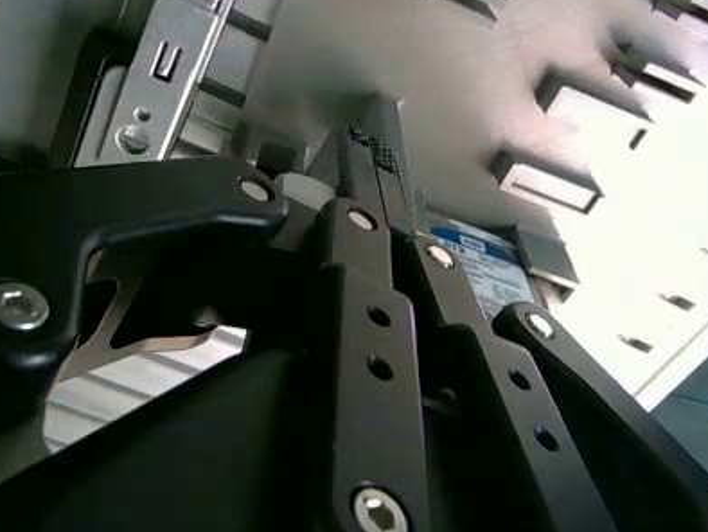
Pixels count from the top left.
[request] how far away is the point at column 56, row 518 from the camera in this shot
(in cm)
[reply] 5.9
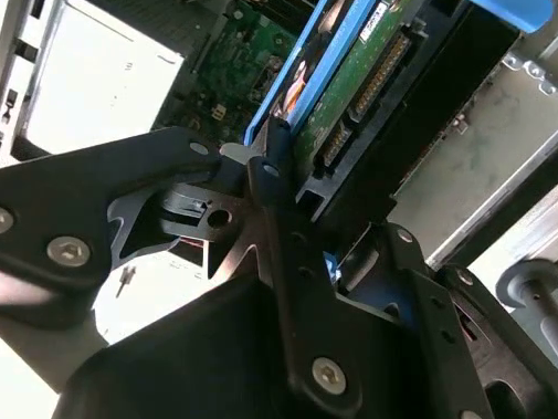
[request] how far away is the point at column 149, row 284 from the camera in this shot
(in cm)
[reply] 59.4
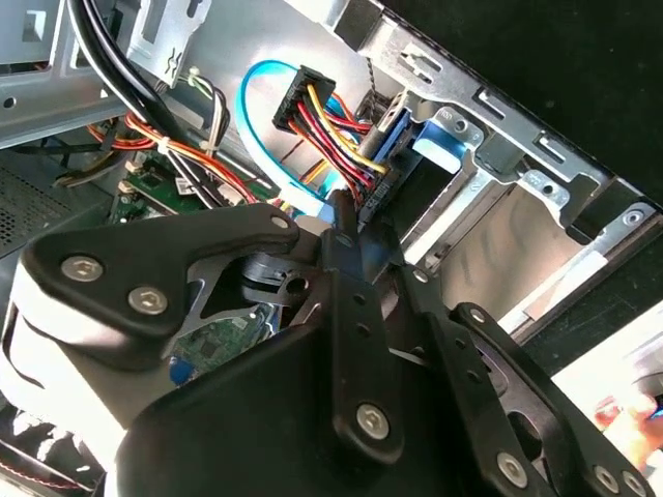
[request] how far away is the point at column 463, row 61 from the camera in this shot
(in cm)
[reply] 10.8
